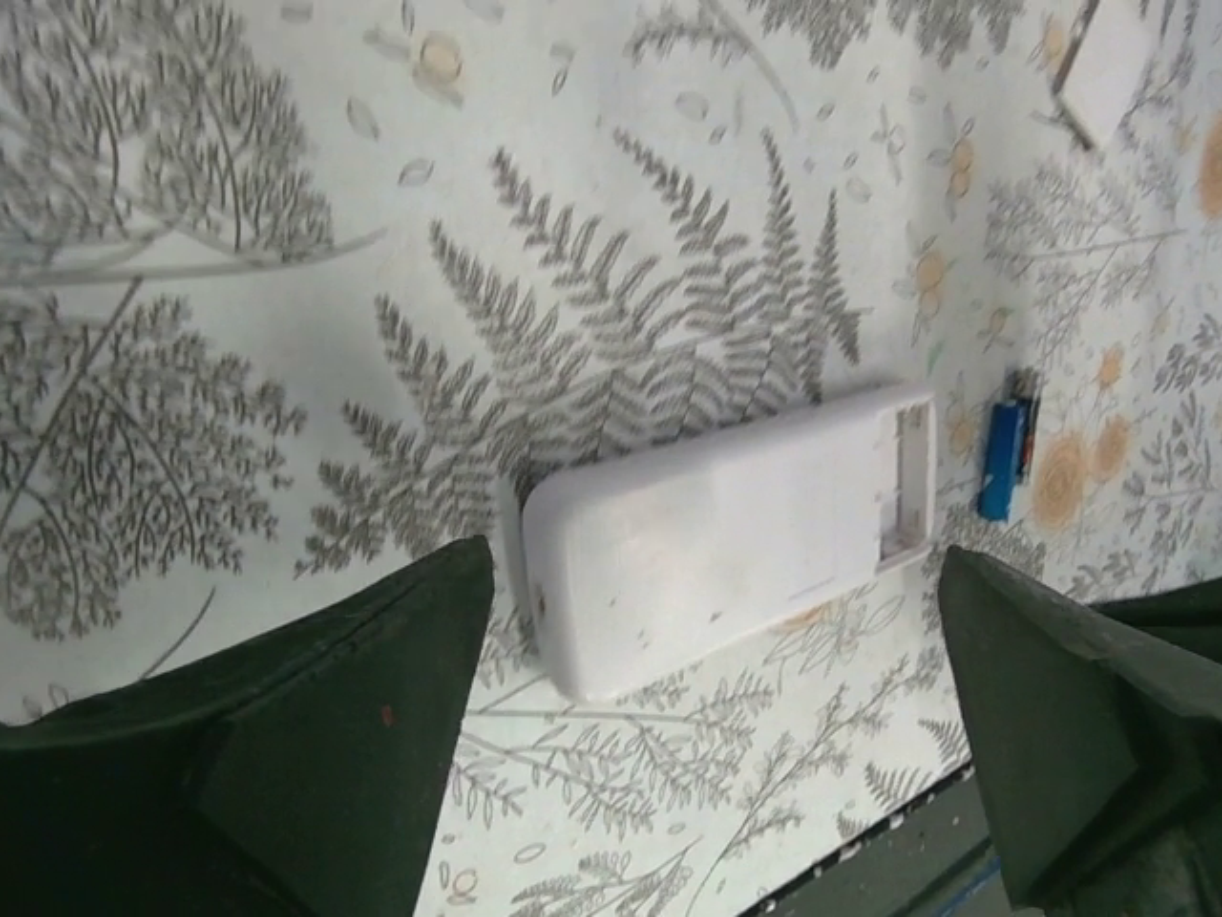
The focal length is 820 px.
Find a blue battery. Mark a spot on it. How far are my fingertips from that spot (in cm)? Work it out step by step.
Where the fingertips would meet: pixel (717, 571), depth ≈ 14.9 cm
Blue battery: pixel (1009, 415), depth ≈ 28.8 cm
Ahead = object depth - fingertip depth = 28.8 - 14.9 = 13.9 cm
Right of the fingertips ≈ 10.0 cm
Down from the fingertips ≈ -3.7 cm
Distance = √(ahead² + right² + down²) = √(13.9² + 10.0² + (-3.7)²) = 17.5 cm
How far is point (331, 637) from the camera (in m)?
0.095
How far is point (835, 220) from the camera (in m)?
0.225
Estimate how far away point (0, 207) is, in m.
0.118
